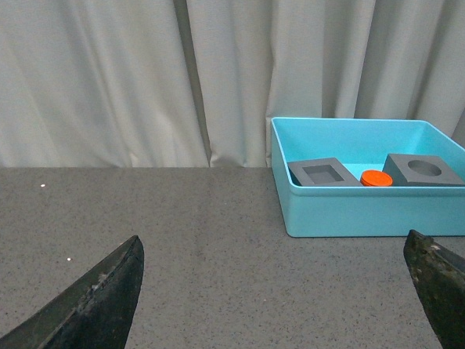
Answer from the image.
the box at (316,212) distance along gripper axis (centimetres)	29.0
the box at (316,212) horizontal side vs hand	right
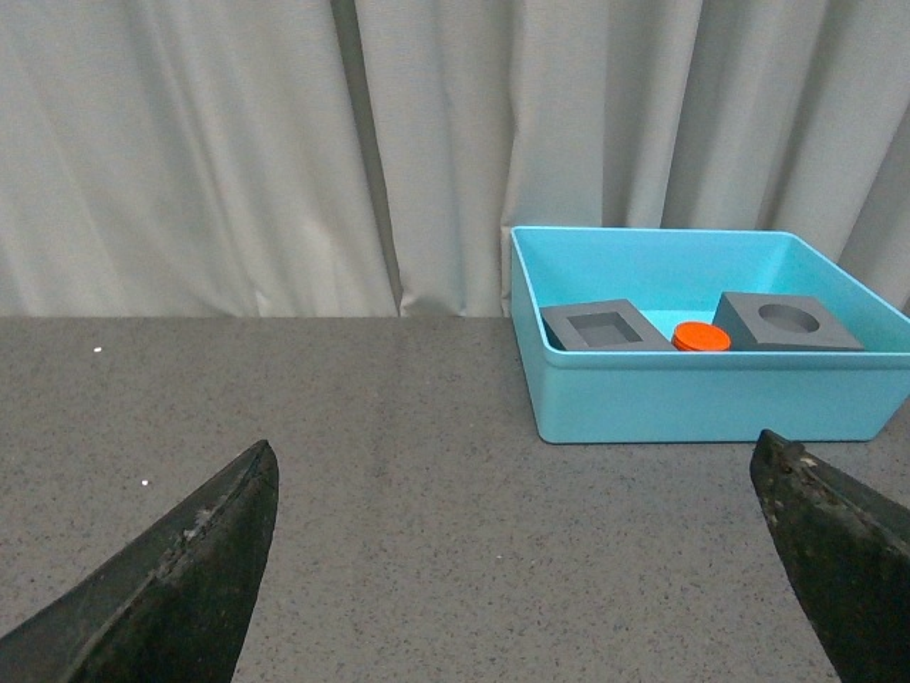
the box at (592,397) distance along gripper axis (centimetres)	29.1
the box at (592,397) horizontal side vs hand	right
